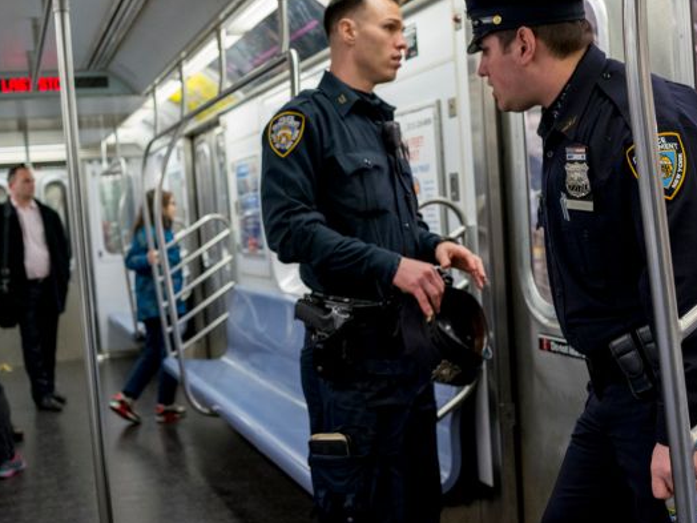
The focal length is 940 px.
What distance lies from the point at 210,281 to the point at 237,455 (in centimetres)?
349

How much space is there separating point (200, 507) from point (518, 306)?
1.98 metres

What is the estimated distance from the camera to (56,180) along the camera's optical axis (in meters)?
10.5

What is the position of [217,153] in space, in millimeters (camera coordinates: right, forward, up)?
(-1093, 7860, 901)

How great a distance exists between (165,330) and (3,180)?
486 cm

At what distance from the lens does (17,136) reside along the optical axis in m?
10.1

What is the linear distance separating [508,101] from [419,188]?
6.99ft

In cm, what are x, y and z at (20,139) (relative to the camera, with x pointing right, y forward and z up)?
(-353, 1018, 132)

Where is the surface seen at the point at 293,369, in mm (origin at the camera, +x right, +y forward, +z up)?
(-345, 5887, -674)

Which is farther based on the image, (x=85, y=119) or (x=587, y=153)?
(x=85, y=119)

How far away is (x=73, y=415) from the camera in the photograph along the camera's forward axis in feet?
22.9

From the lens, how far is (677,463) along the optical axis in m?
1.57

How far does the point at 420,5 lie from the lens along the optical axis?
3.96 meters

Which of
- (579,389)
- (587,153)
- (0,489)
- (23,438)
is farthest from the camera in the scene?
(23,438)

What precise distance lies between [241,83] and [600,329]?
7.86 ft

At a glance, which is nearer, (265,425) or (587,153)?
(587,153)

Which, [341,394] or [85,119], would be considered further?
[85,119]

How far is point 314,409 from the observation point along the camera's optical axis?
8.99 feet

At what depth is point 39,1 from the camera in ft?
18.1

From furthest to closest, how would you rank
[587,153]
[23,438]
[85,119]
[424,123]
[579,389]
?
[85,119], [23,438], [424,123], [579,389], [587,153]

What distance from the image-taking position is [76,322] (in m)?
10.4

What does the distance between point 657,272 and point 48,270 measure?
6.21 metres

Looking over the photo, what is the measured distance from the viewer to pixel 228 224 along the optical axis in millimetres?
6953
